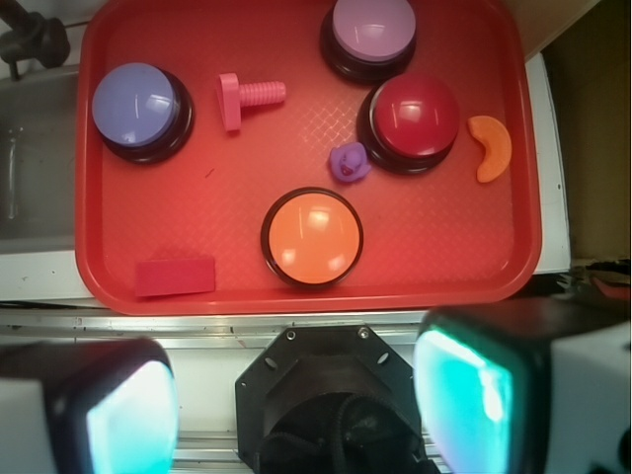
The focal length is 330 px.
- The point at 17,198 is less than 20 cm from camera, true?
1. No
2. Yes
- 1
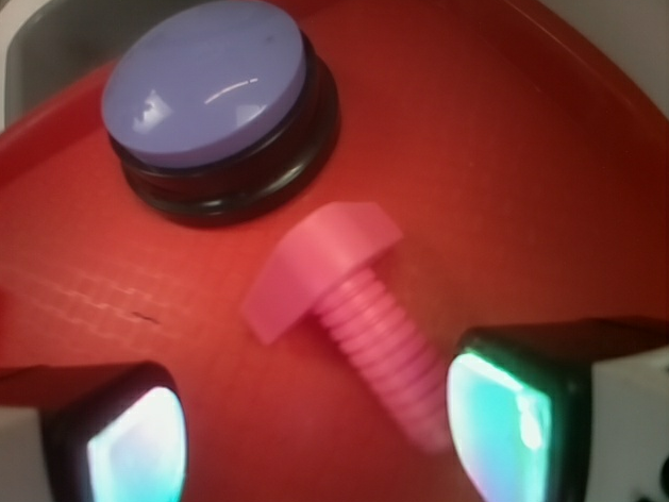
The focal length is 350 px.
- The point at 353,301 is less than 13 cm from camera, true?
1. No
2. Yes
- 2
